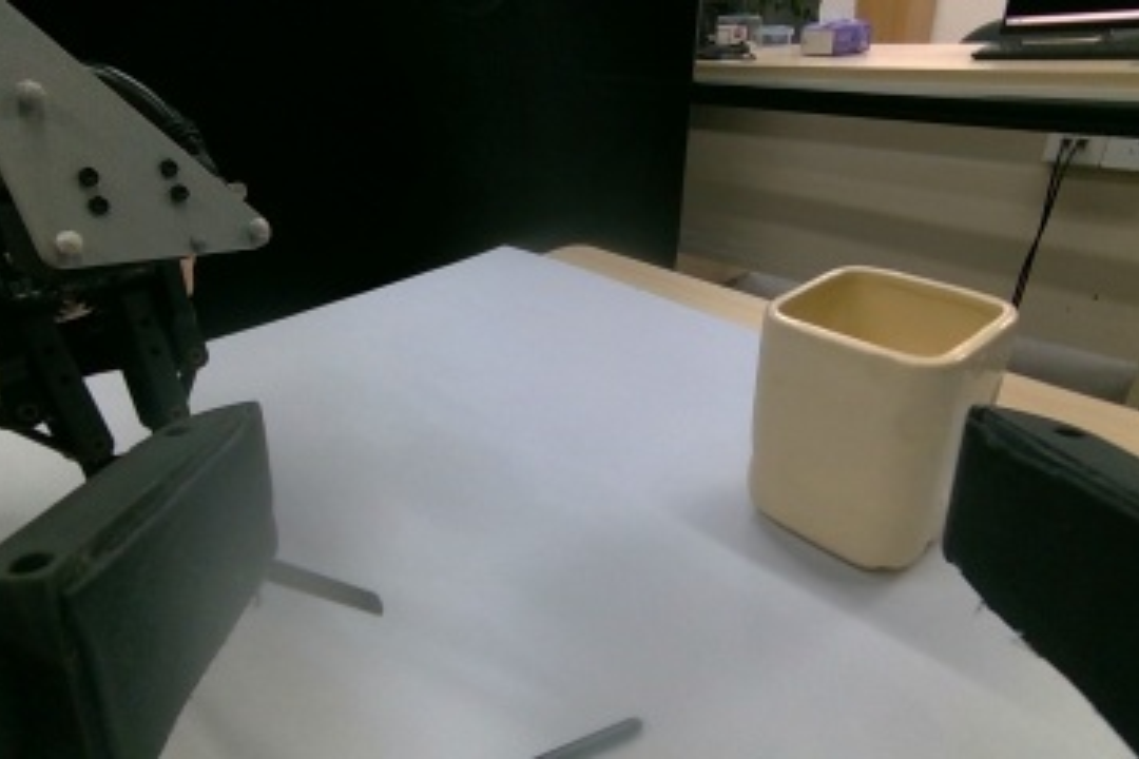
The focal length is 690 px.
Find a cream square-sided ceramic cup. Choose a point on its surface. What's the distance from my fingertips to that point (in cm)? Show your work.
Where the fingertips would meet: pixel (600, 417), depth ≈ 11.2 cm
Cream square-sided ceramic cup: pixel (840, 491), depth ≈ 29.2 cm
Ahead = object depth - fingertip depth = 29.2 - 11.2 = 18.0 cm
Right of the fingertips ≈ 11.7 cm
Down from the fingertips ≈ 4.3 cm
Straight-line distance = √(ahead² + right² + down²) = √(18.0² + 11.7² + 4.3²) = 21.9 cm
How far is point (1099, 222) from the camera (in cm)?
118.6
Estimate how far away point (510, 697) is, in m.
0.263
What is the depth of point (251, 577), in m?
0.083
